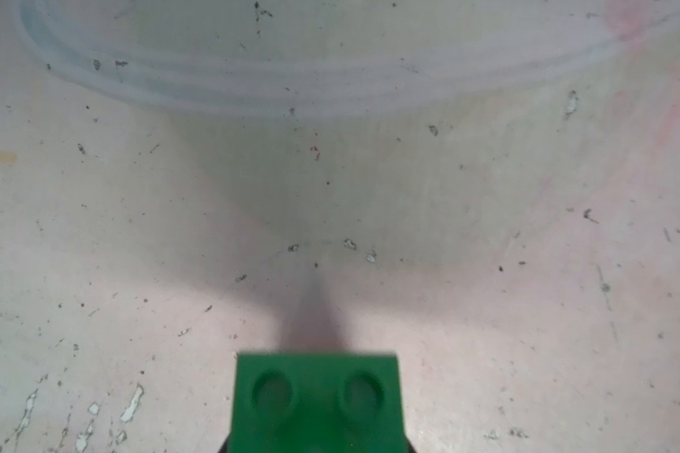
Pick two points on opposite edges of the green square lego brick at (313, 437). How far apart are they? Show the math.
Actual span ≈ 3.1 cm
Edges: (229, 437), (405, 437)
Span in the image = 405 - 229 = 176 px
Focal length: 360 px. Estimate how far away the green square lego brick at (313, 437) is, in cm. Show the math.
Depth = focal length × actual span / span in the image = 360 × 3.1 / 176 = 6.3 cm
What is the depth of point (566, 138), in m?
0.127
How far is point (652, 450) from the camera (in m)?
0.136
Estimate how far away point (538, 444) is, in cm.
13.8
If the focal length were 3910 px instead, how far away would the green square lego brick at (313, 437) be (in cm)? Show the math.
Depth = focal length × actual span / span in the image = 3910 × 3.1 / 176 = 68.9 cm
